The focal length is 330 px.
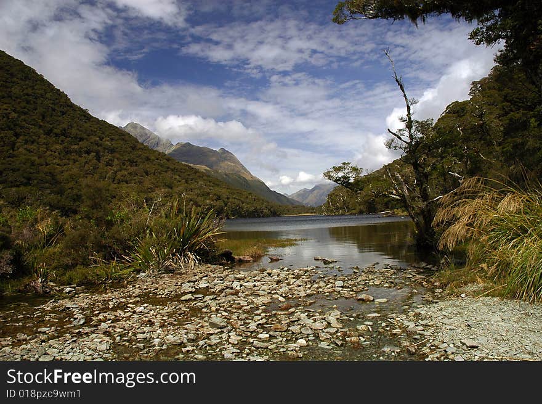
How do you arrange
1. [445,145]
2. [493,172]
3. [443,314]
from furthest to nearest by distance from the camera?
[445,145]
[493,172]
[443,314]

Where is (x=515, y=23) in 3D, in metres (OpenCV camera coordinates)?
(8.30, -6.06, 11.11)

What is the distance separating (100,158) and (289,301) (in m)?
81.7

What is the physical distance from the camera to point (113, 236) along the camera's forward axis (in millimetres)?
14945

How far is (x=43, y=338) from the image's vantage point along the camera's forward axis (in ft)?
22.7

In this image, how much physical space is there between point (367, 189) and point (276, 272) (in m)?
11.3

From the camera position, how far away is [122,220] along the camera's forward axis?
16.0 meters

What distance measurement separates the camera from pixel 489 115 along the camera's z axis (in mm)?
28344

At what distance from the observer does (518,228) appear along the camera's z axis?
8375mm

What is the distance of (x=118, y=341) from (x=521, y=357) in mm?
7070

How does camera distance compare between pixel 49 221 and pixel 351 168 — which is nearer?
pixel 49 221

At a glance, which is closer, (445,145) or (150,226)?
(150,226)

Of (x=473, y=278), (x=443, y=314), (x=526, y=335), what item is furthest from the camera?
(x=473, y=278)

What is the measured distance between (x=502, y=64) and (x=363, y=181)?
11.9m

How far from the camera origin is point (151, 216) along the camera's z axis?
647 inches

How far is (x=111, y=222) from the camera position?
1570 cm

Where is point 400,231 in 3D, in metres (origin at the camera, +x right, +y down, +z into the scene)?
(15.20, 3.47, 38.41)

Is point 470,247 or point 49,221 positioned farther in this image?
point 49,221

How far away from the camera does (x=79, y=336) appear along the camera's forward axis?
695 centimetres

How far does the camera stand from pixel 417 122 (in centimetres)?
1842

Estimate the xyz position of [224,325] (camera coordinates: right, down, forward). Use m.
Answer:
(-1.06, 2.82, 7.45)

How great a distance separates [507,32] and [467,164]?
30.8 ft

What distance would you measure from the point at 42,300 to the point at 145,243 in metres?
4.64
